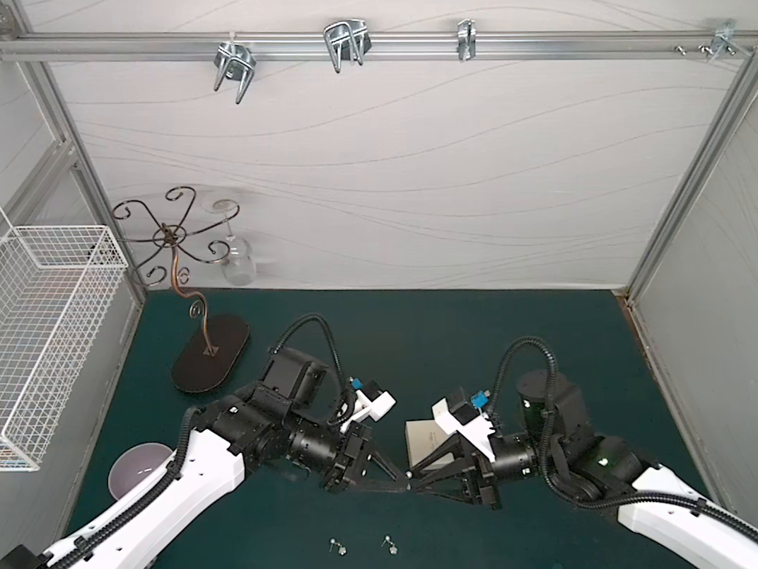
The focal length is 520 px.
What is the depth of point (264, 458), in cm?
56.2
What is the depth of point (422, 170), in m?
1.027
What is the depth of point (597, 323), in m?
1.204
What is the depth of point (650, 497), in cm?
52.4
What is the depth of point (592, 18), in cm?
82.0
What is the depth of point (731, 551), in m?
0.466
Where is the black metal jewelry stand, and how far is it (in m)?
(198, 371), 1.073 m
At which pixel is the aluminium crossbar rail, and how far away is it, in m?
(6, 45), 0.783 m
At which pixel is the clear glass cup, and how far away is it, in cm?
(237, 262), 104.1 cm
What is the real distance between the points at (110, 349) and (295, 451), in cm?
71.7
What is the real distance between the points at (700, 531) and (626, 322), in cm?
80.1
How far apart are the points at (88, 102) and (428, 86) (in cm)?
60.4
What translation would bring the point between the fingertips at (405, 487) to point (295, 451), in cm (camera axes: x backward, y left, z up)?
2.8, 13.5, 5.1
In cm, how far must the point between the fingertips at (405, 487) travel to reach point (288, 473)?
15.0
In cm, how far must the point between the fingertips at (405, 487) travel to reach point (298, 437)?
15.1
